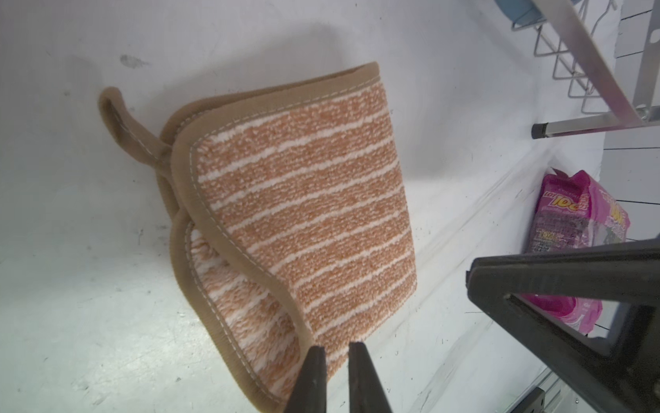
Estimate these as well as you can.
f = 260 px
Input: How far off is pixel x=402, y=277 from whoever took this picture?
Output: 169 mm
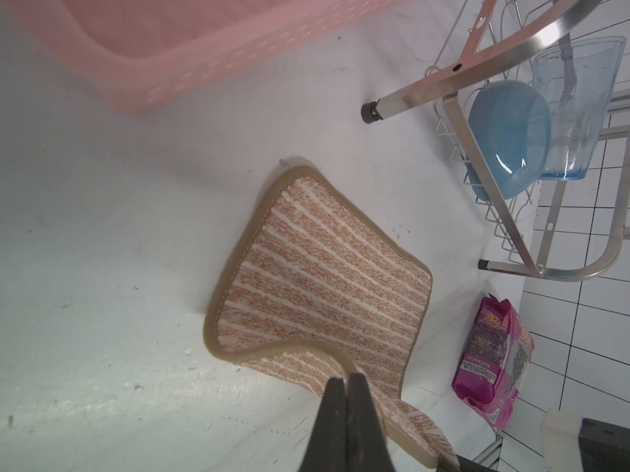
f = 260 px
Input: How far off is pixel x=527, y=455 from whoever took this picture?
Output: 531 mm
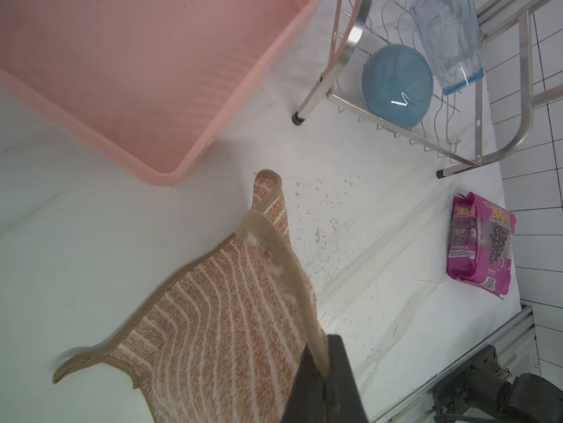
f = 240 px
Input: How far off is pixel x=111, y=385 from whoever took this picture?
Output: 244 mm
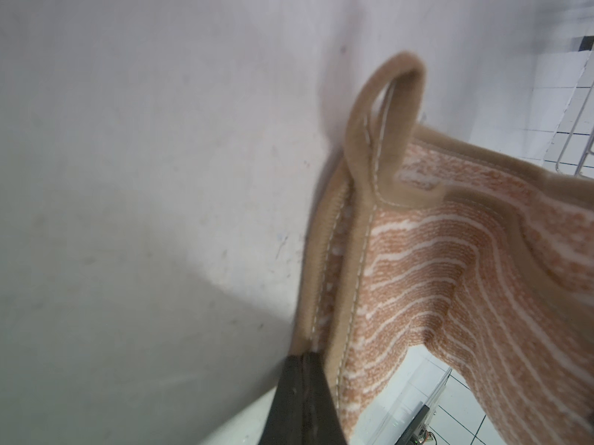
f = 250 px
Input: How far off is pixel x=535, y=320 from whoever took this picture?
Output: 89 mm
